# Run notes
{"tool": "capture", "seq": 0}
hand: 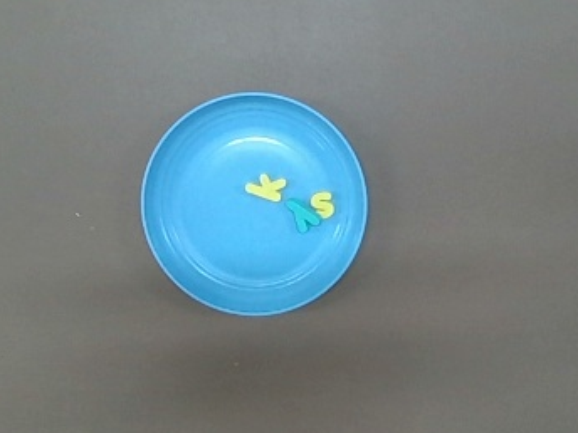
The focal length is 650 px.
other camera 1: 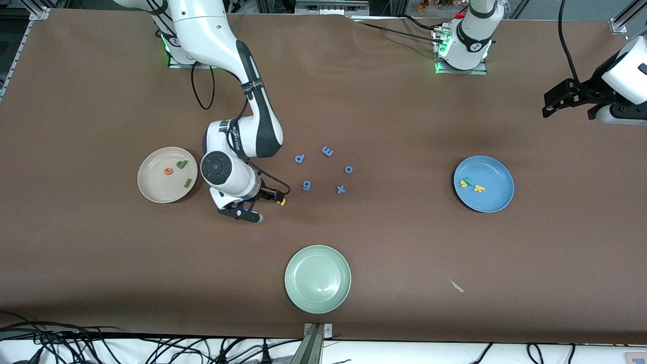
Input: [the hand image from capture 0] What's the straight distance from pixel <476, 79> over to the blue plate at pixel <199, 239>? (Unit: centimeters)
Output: 28.5
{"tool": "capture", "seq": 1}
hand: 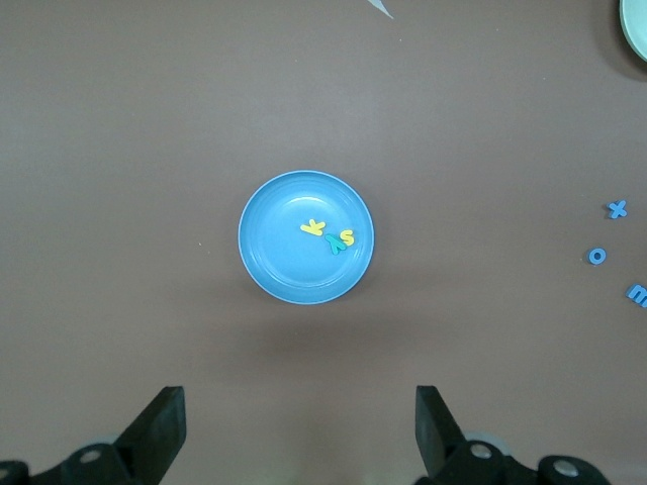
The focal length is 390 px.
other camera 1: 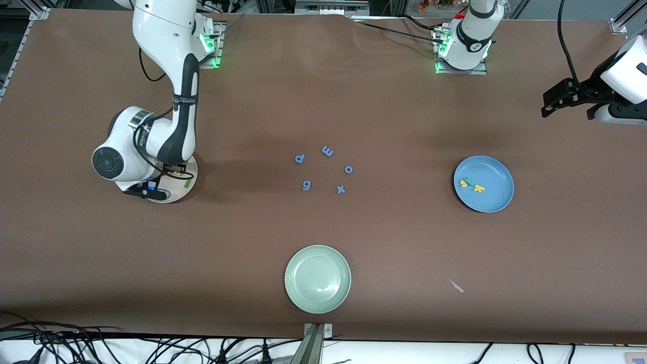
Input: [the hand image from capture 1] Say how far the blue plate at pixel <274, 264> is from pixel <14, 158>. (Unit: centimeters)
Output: 41.4
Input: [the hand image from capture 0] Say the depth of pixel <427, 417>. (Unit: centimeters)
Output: 62.2
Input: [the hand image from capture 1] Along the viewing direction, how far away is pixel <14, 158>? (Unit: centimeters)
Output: 57.5
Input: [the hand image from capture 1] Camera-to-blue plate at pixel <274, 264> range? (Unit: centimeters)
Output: 59.1
